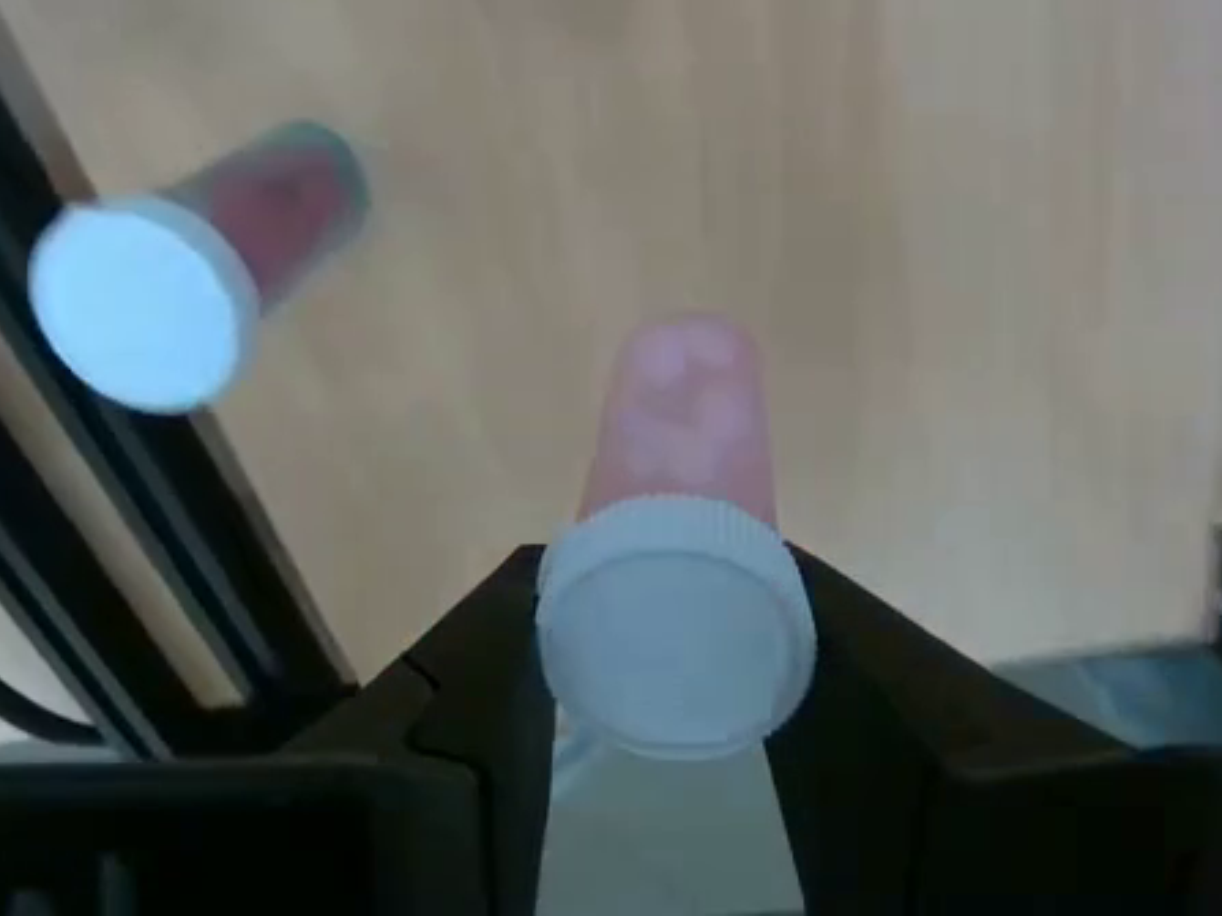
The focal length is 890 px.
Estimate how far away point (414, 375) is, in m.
0.180
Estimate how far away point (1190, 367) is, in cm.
16.2
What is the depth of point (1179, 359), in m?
0.161
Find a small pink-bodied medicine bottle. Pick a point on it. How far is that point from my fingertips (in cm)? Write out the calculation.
Where the fingertips would meet: at (643, 587), depth ≈ 11.0 cm
Small pink-bodied medicine bottle: at (676, 616), depth ≈ 7.9 cm
Forward = object depth − fingertip depth = 7.9 − 11.0 = -3.1 cm
Right of the fingertips ≈ 0.0 cm
Down from the fingertips ≈ -0.3 cm
Straight-line distance = √(forward² + right² + down²) = √((-3.1)² + 0.0² + (-0.3)²) = 3.1 cm
